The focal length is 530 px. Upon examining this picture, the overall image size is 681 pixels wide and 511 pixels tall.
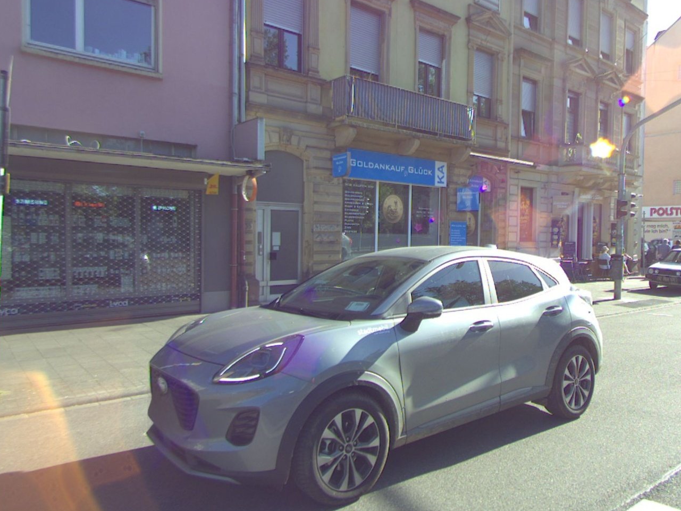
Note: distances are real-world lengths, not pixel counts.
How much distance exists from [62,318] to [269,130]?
5.49 metres

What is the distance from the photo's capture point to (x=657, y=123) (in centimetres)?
4736

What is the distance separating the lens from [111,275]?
10.2 metres

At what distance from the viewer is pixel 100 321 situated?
980 cm

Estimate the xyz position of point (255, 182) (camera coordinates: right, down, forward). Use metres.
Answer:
(-1.63, -1.36, 10.33)

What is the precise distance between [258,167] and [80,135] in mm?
3239

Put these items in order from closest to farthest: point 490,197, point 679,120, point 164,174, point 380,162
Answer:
point 164,174 → point 380,162 → point 490,197 → point 679,120

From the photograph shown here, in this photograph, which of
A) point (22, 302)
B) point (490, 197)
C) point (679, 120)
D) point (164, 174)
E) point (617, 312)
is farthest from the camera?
point (679, 120)

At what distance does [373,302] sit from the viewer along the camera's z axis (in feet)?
12.4

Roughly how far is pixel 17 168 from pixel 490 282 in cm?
802

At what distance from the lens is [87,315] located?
388 inches

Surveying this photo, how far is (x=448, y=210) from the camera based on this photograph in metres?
15.5

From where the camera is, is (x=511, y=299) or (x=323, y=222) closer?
(x=511, y=299)

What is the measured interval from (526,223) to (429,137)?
5992mm

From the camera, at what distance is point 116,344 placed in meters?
7.94

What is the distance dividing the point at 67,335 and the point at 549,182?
52.0 ft

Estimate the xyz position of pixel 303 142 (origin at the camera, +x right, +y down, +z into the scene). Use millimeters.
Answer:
(-853, -2555, 12425)

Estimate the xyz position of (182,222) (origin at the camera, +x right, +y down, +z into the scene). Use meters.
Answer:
(-3.15, -0.65, 10.80)

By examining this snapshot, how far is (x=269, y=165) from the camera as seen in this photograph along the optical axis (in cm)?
1030

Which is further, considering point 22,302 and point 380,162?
point 380,162

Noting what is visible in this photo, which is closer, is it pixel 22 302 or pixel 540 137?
pixel 22 302

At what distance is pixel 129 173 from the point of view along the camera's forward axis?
32.5 ft

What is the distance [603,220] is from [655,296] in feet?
23.7
